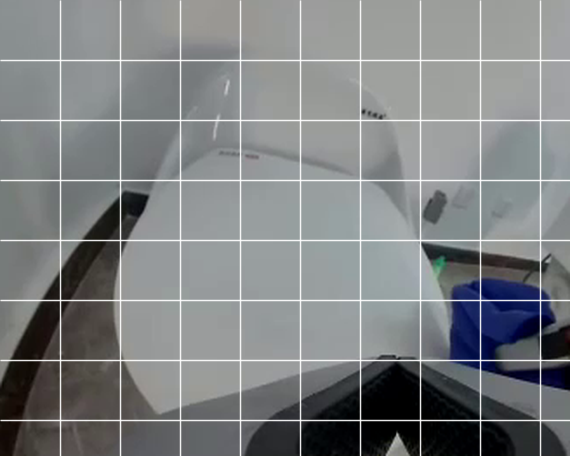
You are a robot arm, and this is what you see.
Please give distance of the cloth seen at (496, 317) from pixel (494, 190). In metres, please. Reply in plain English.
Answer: It comes to 1.043 m.
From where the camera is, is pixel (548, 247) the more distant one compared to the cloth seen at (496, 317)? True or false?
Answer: True.
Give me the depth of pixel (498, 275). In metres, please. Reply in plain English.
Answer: Around 1.092 m.
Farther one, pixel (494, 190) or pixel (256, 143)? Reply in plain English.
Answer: Probably pixel (494, 190).
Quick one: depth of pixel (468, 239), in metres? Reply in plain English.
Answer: The camera is 1.027 m from pixel (468, 239).
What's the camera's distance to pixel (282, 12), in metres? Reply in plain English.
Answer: Approximately 0.617 m.
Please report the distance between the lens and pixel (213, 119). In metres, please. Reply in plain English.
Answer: About 0.445 m.
